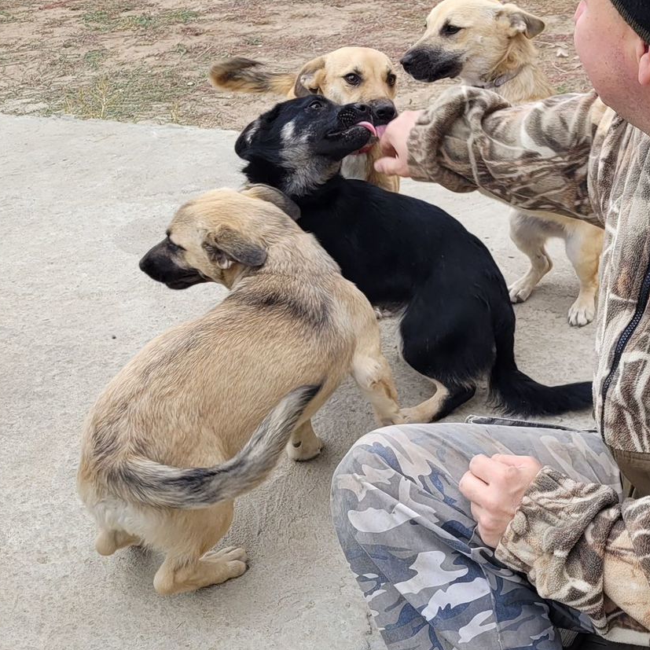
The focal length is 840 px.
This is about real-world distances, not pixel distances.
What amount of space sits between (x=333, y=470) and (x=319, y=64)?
8.05ft

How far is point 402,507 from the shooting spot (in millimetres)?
1758

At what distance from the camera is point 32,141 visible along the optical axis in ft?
18.9

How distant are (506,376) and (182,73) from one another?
5382mm

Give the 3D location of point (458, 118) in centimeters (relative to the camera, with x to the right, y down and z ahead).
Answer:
(34, -53, 215)

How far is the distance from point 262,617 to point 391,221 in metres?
1.60

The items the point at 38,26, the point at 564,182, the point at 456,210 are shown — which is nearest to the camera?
the point at 564,182

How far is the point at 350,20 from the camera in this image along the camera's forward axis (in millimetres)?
8961

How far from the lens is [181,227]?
2916mm

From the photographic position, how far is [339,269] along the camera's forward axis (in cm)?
304

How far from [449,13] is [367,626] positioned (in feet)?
12.0

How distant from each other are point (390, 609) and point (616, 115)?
1.16 m

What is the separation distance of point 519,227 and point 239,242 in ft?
4.91

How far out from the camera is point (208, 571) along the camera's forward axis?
2.38 metres

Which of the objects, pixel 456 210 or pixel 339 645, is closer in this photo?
pixel 339 645

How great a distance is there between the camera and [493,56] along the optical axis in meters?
4.55

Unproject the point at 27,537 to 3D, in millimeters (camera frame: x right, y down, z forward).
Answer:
(-925, 661, 2634)

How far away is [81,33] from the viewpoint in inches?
360

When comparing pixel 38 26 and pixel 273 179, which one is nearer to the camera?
pixel 273 179

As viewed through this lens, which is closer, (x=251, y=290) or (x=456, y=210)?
(x=251, y=290)

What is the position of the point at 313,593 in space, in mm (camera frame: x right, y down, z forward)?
(-33, 762, 2392)

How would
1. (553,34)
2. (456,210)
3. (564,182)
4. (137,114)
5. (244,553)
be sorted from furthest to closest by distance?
(553,34)
(137,114)
(456,210)
(244,553)
(564,182)

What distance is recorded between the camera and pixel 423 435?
191cm
